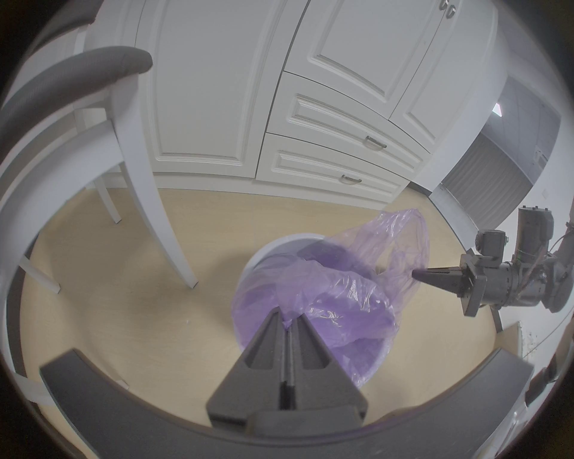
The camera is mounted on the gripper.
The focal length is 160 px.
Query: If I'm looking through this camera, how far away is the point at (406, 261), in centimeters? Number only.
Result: 17.6
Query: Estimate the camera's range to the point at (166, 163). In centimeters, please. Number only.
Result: 41.8
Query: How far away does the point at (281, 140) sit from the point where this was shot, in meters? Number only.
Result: 0.452
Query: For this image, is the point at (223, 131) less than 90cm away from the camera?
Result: Yes.
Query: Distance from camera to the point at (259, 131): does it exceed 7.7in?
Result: Yes.
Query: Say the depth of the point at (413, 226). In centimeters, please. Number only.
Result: 17.9
